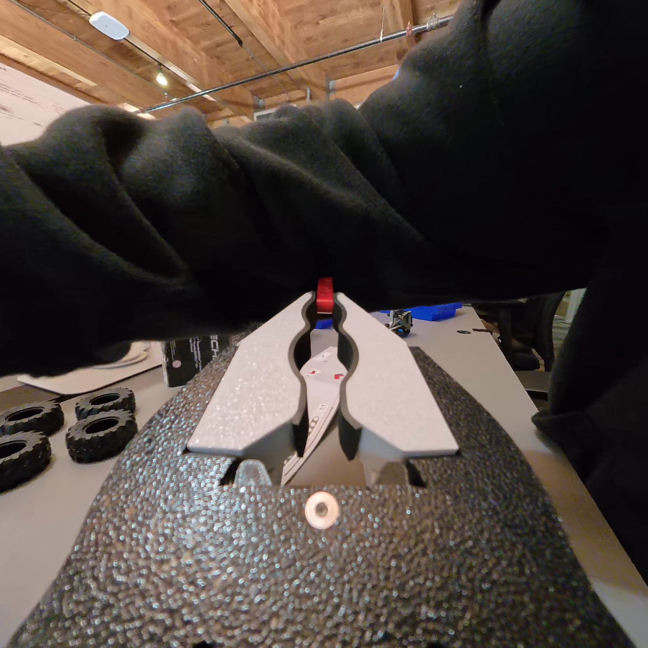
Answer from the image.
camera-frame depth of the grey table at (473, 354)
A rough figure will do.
Looking through the camera, the grey table at (473, 354) is about 56 cm away.
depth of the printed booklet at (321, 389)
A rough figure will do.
Looking through the camera, the printed booklet at (321, 389) is about 37 cm away.
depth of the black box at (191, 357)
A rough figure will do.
Looking through the camera, the black box at (191, 357) is about 41 cm away.
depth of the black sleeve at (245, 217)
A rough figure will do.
Looking through the camera, the black sleeve at (245, 217) is about 13 cm away.
